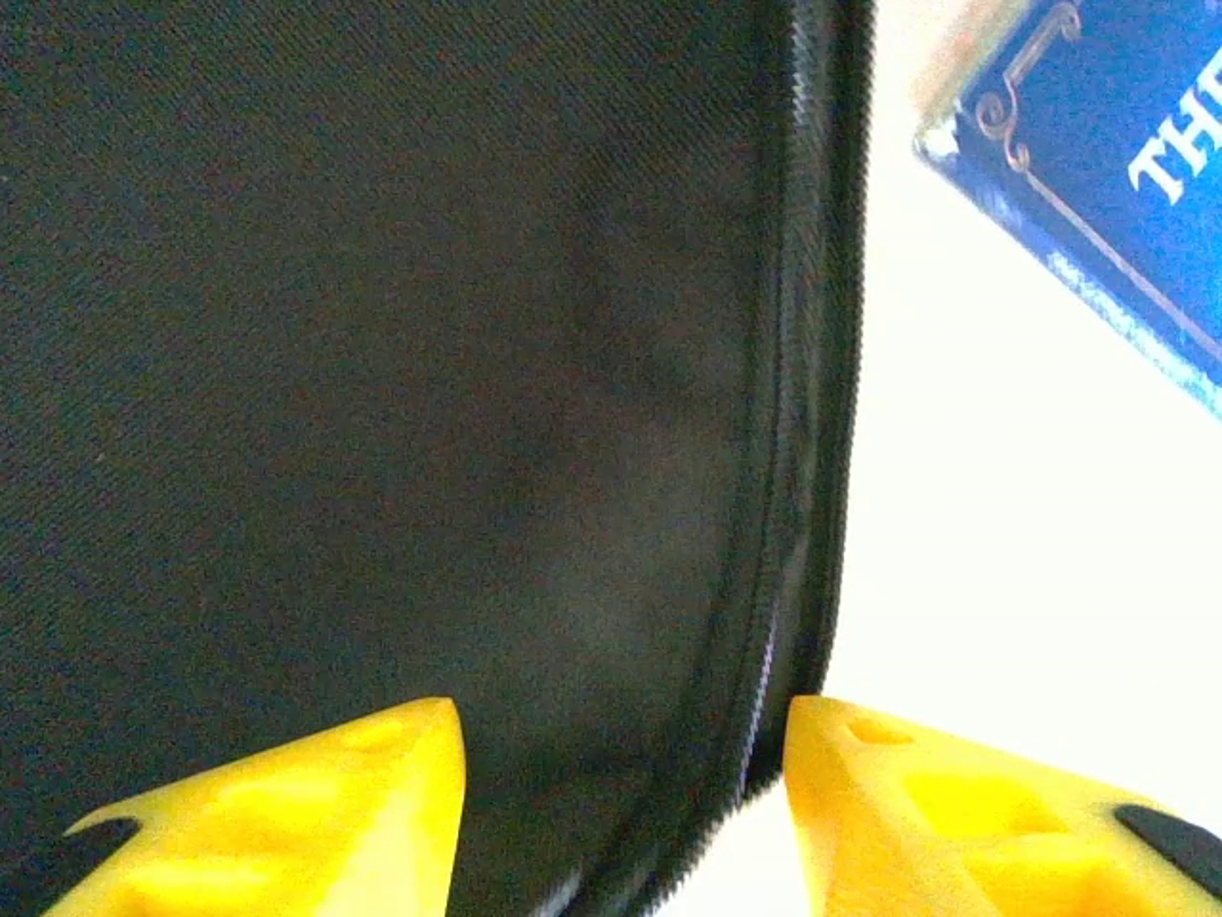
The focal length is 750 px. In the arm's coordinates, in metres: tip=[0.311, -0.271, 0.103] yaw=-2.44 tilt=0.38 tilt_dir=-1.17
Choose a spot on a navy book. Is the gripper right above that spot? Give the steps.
Navy book: at (1079, 134)
Going straight down, the gripper lands at: (585, 571)
Offset right in the picture ≈ 0.114 m
Offset up in the picture ≈ 0.098 m
Picture right, in the arm's axes = (cos(yaw), sin(yaw)) = (cos(-2.44), sin(-2.44)) = (-0.764, -0.645)
Picture up, in the arm's axes = (-sin(yaw), cos(yaw)) = (0.645, -0.764)
Move = offset right * picture right + offset up * picture up = 0.114 * (-0.764, -0.645) + 0.098 * (0.645, -0.764) = (-0.024, -0.148) m
Goal = tip + move = (0.311, -0.271) + (-0.024, -0.148) = (0.287, -0.419) m
Distance to move = sqrt((-0.024)^2 + (-0.148)^2) = 0.150 m
Lined up (within 0.02 m)? 0.150 >= 0.02, so no
